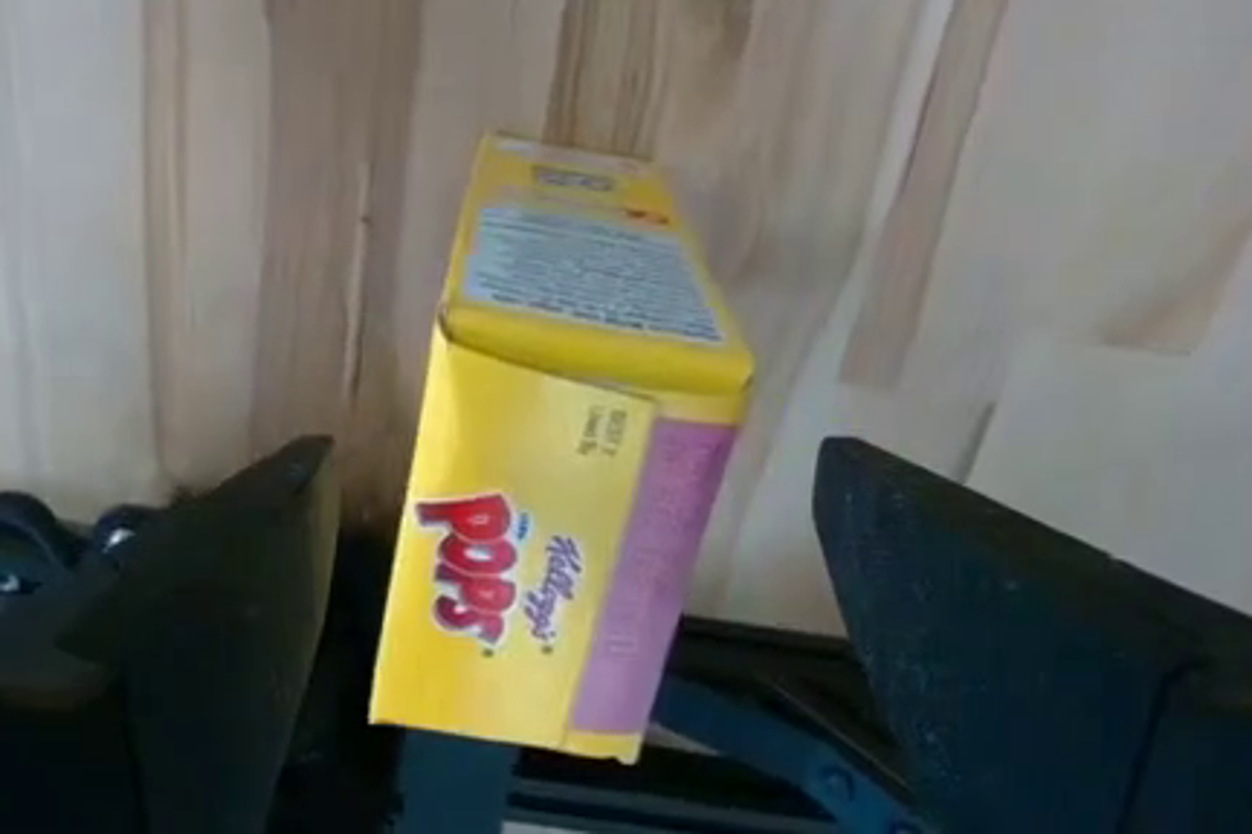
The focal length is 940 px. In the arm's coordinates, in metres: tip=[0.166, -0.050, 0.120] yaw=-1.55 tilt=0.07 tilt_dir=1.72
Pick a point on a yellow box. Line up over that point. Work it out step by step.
Yellow box: at (592, 360)
Where the gripper would land: (589, 431)
Error right in the image ≈ 0.000 m
Error up in the image ≈ 0.009 m
Image right, in the arm's axes = (cos(yaw), sin(yaw)) = (cos(-1.55), sin(-1.55)) = (0.021, -1.000)
Image up, in the arm's axes = (-sin(yaw), cos(yaw)) = (1.000, 0.021)
Move = error right × image right + error up × image up = 0.000 × (0.021, -1.000) + 0.009 × (1.000, 0.021) = (0.009, 0.000) m
Target = tip + move = (0.166, -0.050) + (0.009, 0.000) = (0.175, -0.050) m
Length of the move = √(0.009² + 0.000²) = 0.009 m
Lined up before the move (within 0.02 m)? 0.009 < 0.02, so yes
